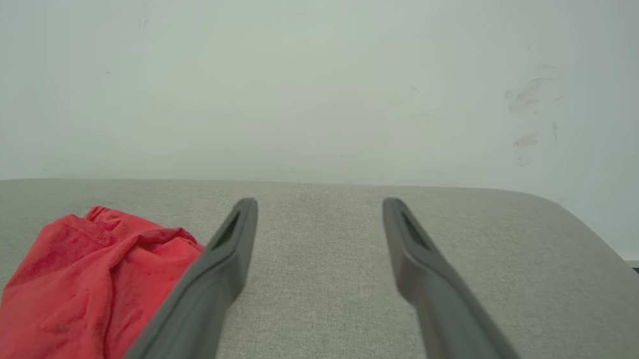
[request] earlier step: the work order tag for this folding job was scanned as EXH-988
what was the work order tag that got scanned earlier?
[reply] the work order tag was EXH-988.
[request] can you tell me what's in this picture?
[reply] a gripper's two grey fingers reach over a grey fabric-like surface with a crumpled red cloth on it, in front of a pale wall with some scuff marks.
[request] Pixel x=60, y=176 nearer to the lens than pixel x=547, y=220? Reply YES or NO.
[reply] NO
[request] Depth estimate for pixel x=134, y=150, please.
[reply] 71.2 cm
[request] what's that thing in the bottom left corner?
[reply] a crumpled red cloth
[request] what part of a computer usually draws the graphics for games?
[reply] the gpu, or graphics card
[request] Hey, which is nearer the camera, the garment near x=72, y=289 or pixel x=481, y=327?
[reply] Pixel x=481, y=327
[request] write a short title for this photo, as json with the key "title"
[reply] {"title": "gripper above a grey surface with red fabric"}
